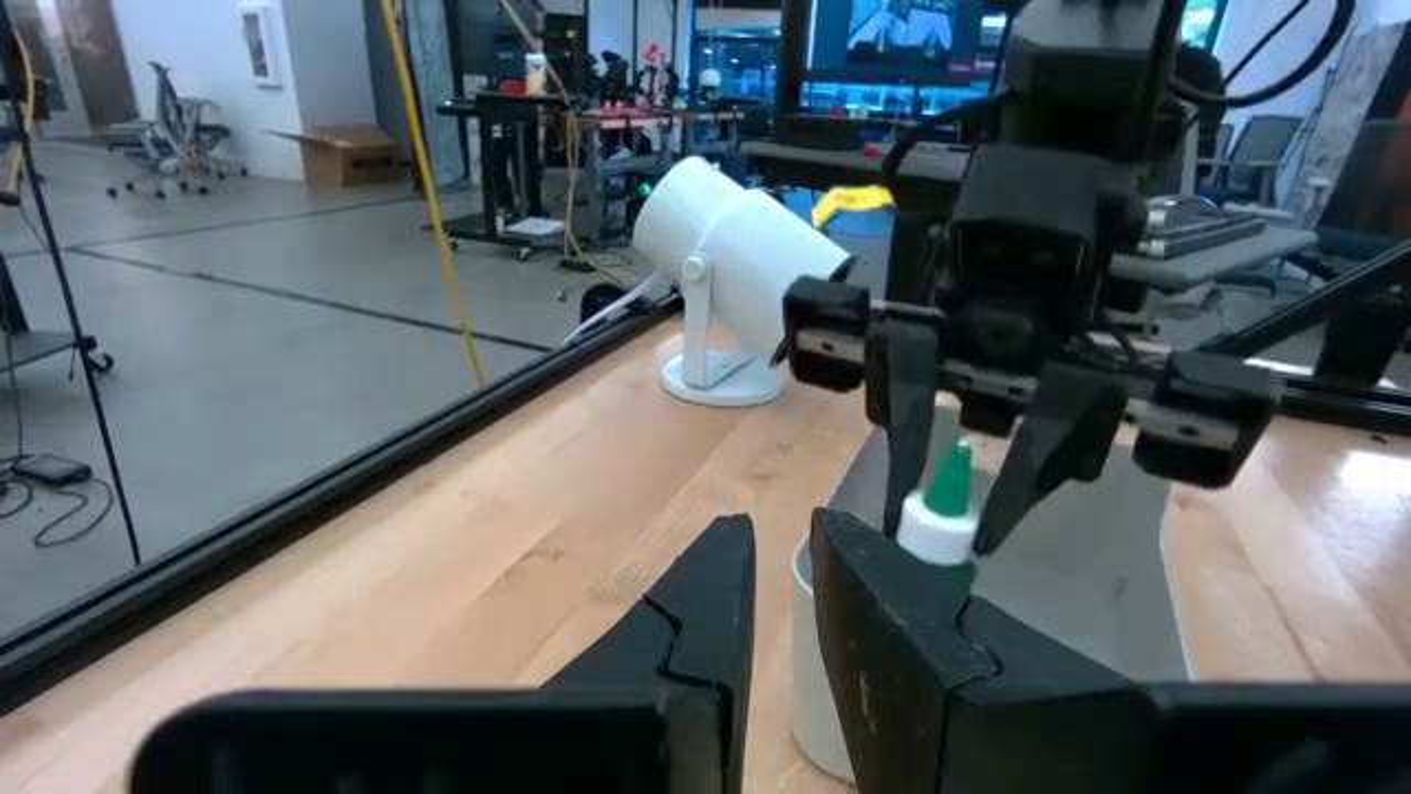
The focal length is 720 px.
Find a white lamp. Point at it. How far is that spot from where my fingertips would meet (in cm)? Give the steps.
Where the fingertips would meet: at (777, 529), depth ≈ 11.0 cm
White lamp: at (733, 245), depth ≈ 52.6 cm
Ahead = object depth - fingertip depth = 52.6 - 11.0 = 41.6 cm
Right of the fingertips ≈ 0.6 cm
Down from the fingertips ≈ -13.5 cm
Total distance = sqrt(ahead^2 + right^2 + down^2) = sqrt(41.6^2 + 0.6^2 + (-13.5)^2) = 43.7 cm
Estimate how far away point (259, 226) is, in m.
4.315
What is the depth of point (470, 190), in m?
4.677
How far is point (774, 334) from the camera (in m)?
0.537
